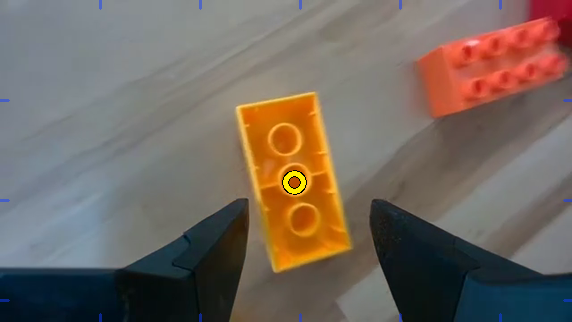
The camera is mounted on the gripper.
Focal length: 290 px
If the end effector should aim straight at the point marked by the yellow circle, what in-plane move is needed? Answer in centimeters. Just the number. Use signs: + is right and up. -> (-0.8, 0.8)
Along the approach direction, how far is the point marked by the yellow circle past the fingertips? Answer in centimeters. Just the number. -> 1.1
